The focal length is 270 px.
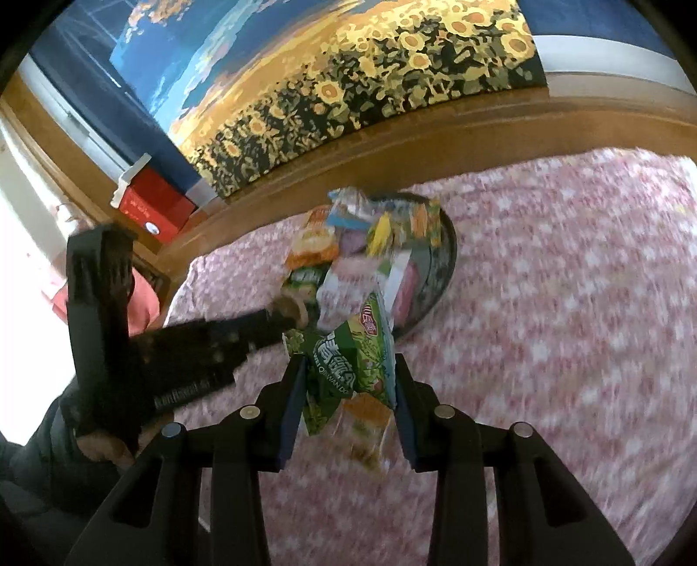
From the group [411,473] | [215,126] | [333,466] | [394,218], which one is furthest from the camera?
[215,126]

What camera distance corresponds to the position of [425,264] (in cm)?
21.1

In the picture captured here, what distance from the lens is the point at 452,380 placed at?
15.8cm

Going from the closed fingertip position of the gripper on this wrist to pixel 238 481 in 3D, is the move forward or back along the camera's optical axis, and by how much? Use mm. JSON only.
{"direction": "back", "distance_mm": 82}

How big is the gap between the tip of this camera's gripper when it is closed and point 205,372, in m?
0.076

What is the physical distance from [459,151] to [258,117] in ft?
0.790

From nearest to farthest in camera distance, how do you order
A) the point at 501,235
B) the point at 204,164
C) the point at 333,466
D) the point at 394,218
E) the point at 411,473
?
the point at 411,473 → the point at 333,466 → the point at 501,235 → the point at 394,218 → the point at 204,164

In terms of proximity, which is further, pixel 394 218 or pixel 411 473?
pixel 394 218

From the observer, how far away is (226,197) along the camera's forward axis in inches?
16.05

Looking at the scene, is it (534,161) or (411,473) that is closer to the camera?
(411,473)

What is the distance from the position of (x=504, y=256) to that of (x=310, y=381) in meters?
0.167

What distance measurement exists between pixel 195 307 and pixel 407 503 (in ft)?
1.465

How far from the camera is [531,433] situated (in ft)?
0.190

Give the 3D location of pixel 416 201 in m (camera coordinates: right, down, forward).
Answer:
(0.065, -0.087, 0.244)

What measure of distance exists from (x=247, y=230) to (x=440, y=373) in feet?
1.169

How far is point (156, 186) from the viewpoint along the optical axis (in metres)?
0.492

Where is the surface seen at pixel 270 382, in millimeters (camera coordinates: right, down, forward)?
(-76, 87, 240)

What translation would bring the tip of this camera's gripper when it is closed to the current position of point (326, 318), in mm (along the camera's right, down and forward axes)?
(-20, -15, 87)

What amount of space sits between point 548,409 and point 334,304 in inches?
6.71

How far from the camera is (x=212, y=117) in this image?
276 mm

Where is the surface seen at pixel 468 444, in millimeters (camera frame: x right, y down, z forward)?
(32, 41, 59)

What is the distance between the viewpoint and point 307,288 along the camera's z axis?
0.758ft

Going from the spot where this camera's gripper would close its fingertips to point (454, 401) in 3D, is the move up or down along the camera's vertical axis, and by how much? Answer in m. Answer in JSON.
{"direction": "down", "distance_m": 0.032}

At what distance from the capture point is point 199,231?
1.448 feet

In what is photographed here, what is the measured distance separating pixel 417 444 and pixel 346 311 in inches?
5.41

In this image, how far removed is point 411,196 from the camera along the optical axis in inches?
9.76
